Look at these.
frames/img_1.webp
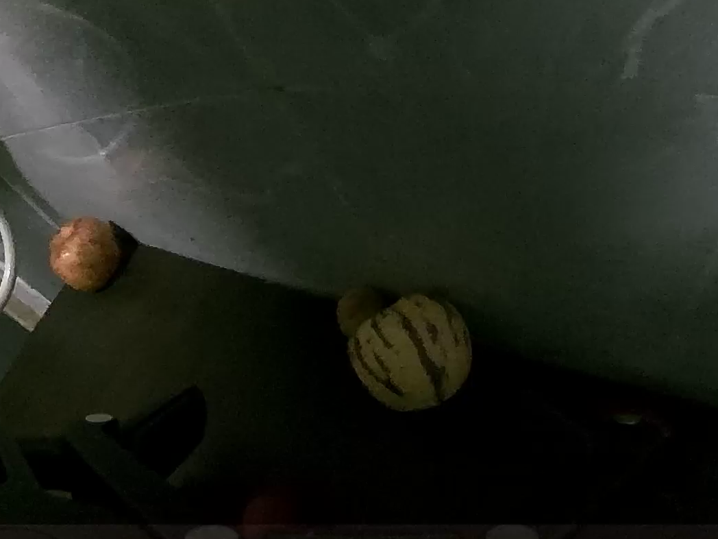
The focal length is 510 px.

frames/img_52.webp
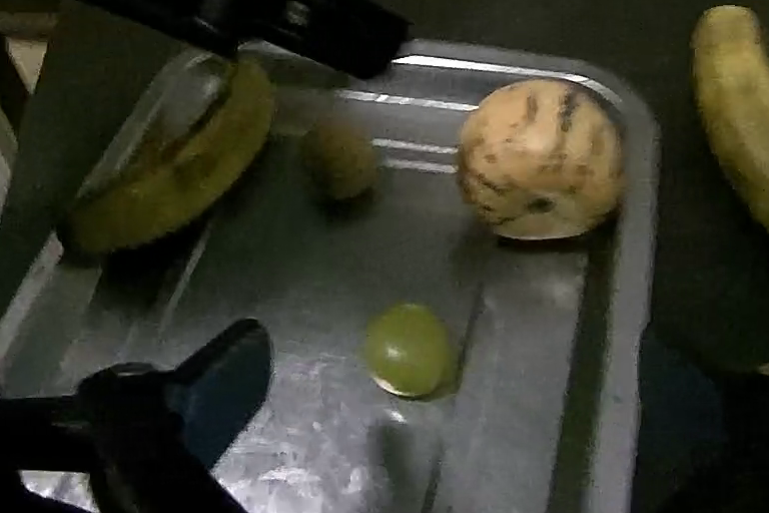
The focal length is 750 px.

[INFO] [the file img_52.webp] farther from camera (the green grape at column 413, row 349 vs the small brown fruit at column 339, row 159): The small brown fruit
